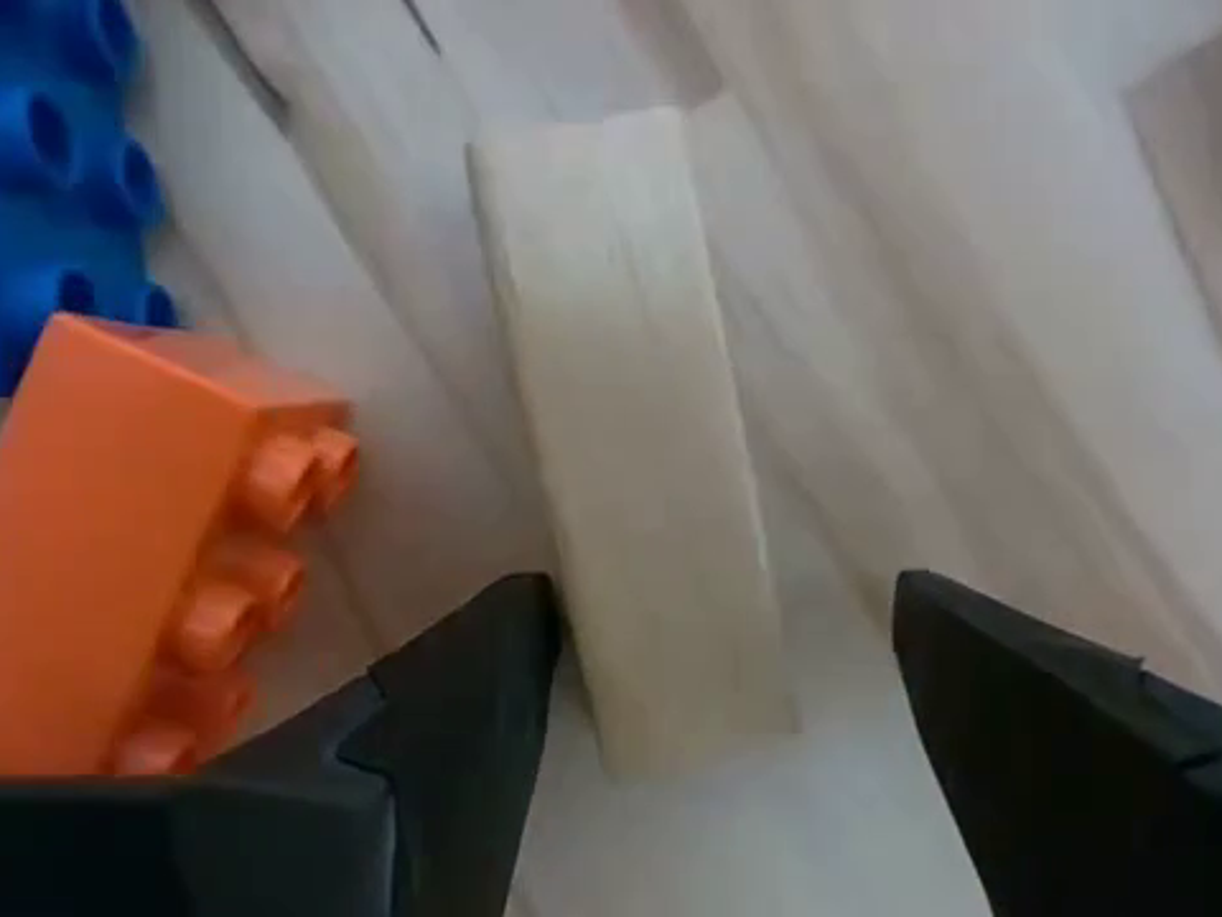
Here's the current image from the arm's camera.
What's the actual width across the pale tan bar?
About 2.4 centimetres
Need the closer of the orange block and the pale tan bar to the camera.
The orange block
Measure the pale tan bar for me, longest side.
About 7.6 centimetres
